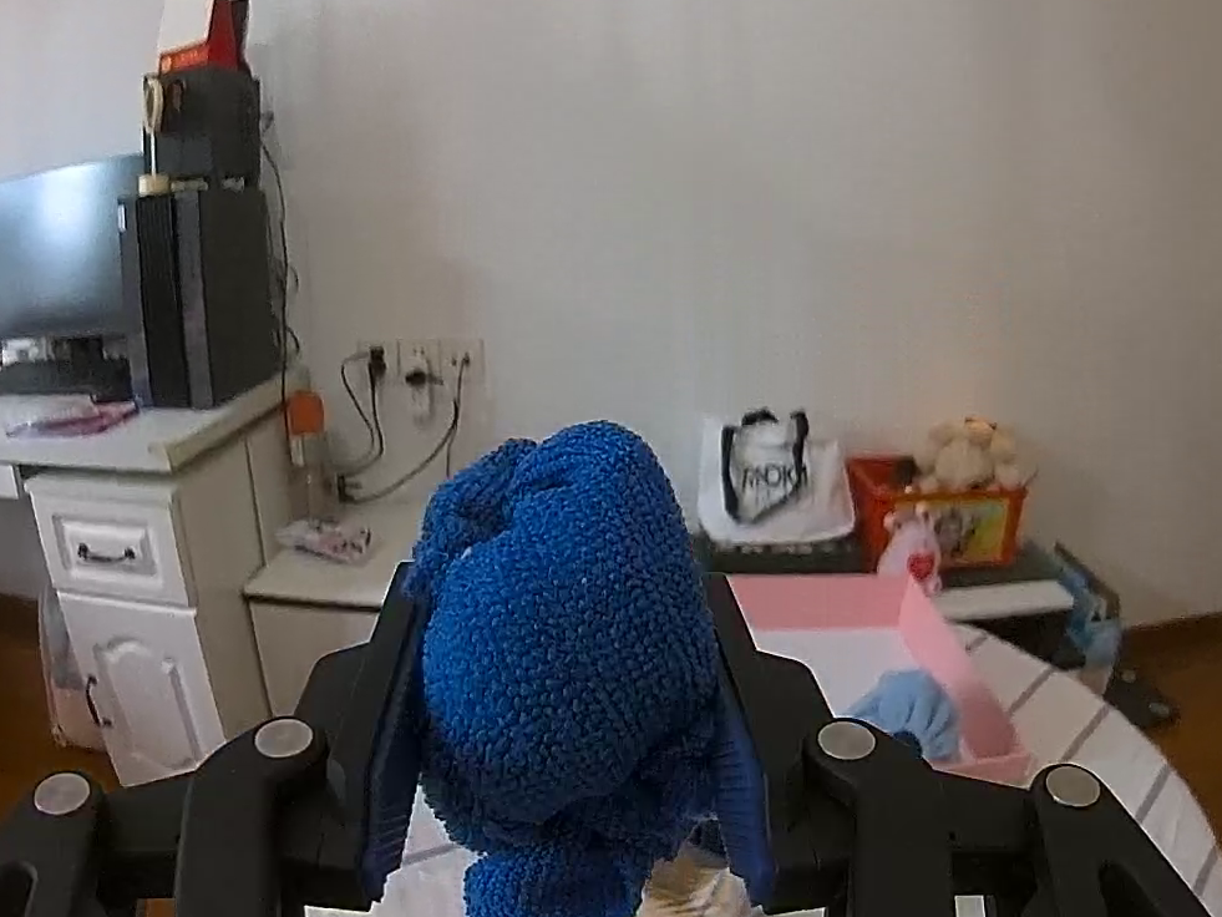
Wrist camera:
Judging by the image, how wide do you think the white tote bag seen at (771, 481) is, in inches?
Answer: 12 inches
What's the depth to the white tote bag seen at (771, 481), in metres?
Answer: 1.51 metres
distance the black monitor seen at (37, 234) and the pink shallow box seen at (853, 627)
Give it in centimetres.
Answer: 183 centimetres
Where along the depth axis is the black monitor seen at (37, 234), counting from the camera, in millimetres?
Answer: 1497 millimetres
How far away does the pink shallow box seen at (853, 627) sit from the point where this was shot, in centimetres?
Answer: 61 centimetres
